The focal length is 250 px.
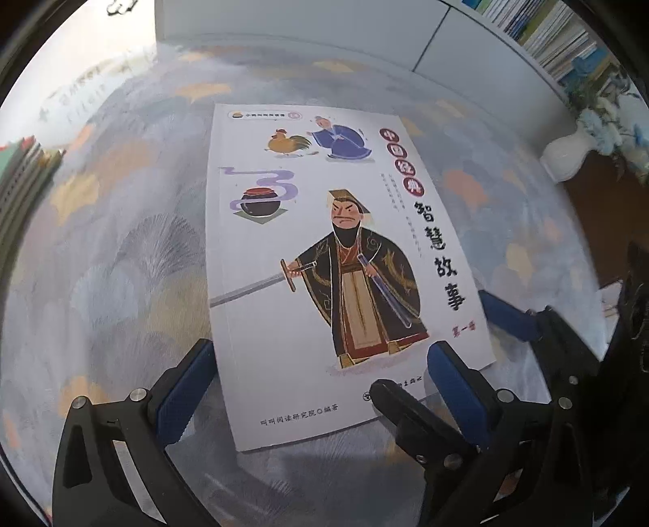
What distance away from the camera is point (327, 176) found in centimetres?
15.2

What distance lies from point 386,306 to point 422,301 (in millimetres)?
25

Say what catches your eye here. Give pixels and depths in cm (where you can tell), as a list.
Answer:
- white vase (568, 156)
- white picture book (325, 264): 12.9 cm
- table (122, 251): 10.1 cm

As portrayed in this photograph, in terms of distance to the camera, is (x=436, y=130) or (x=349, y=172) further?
(x=436, y=130)

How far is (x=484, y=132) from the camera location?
0.281 meters

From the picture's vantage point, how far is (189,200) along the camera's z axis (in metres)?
0.123

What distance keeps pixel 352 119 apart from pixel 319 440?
0.229 meters

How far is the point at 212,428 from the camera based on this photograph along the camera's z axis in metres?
0.086

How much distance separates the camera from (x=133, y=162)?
0.121 m

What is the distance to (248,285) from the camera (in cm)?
11.5

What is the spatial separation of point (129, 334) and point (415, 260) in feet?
0.532

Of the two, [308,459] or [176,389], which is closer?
[176,389]

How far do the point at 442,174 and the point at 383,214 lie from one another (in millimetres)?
92

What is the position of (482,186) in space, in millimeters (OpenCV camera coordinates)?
(162, -85, 206)

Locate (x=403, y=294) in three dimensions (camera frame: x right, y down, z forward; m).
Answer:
(0.045, 0.014, 0.134)

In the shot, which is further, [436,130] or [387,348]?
[436,130]

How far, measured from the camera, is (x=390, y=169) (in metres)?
0.171

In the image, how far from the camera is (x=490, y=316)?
0.143 m
